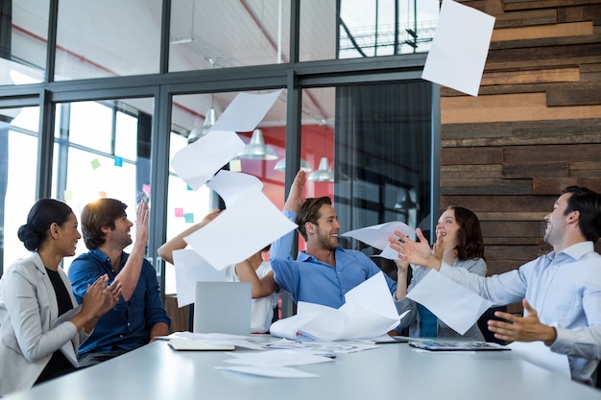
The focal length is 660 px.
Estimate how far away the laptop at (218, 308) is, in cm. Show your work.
Edges: (193, 308), (251, 308)
Physical size ≈ 19.6 cm
Apparent size = 251 - 193 = 58 px
Distance from the camera = focal length · physical size / apparent size = 660 · 19.6 / 58 = 223.0 cm
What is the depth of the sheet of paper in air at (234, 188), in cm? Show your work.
Edges: (206, 183), (263, 186)
Physical size ≈ 18.7 cm
Apparent size = √((263 - 206)² + (186 - 183)²) = 57 px
Distance from the camera = focal length · physical size / apparent size = 660 · 18.7 / 57 = 216.5 cm
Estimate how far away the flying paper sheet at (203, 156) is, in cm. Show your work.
Edges: (181, 179), (234, 131)
Physical size ≈ 23.7 cm
Apparent size = √((234 - 181)² + (179 - 131)²) = 72 px
Distance from the camera = focal length · physical size / apparent size = 660 · 23.7 / 72 = 217.2 cm
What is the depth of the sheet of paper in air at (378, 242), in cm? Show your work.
Edges: (346, 232), (399, 259)
Physical size ≈ 25.1 cm
Apparent size = √((399 - 346)² + (259 - 232)²) = 59 px
Distance from the camera = focal length · physical size / apparent size = 660 · 25.1 / 59 = 280.8 cm
